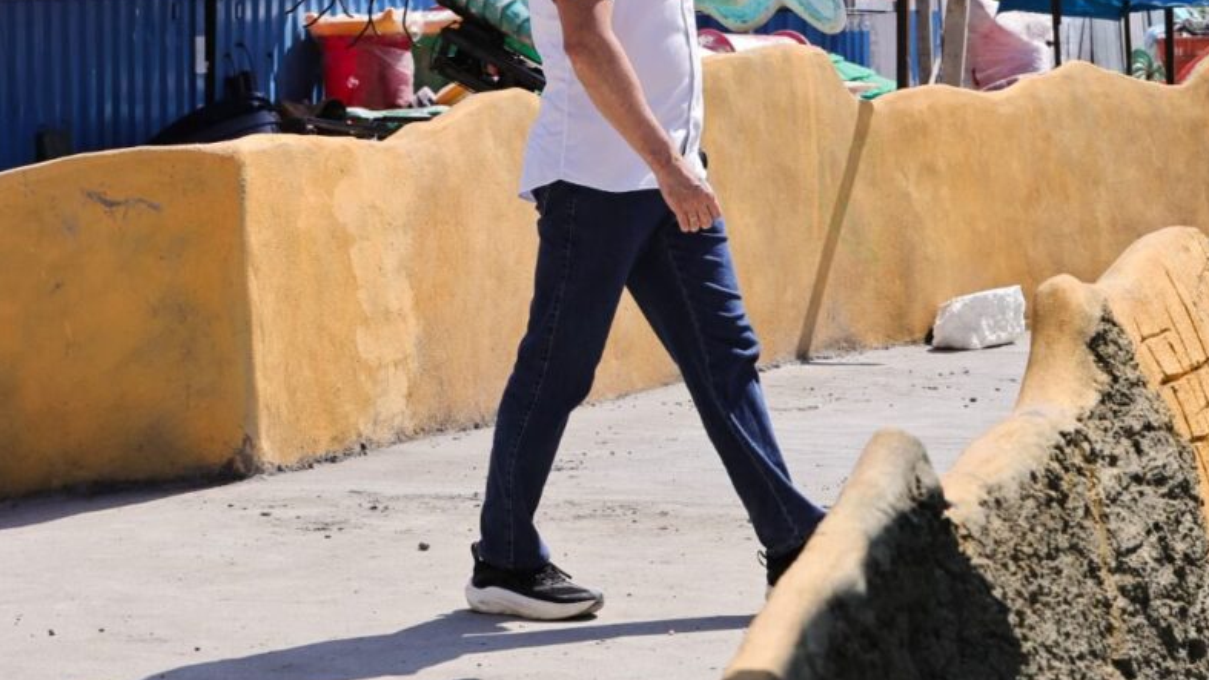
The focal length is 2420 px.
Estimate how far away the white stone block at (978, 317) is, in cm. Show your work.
Edges: (931, 329), (1026, 312)
Actual size ≈ 40.3 cm
Size in the image = √((1026 − 931)² + (329 − 312)²) = 97 px
Depth = focal length × actual size / size in the image = 2420 × 40.3 / 97 = 1005.4 cm
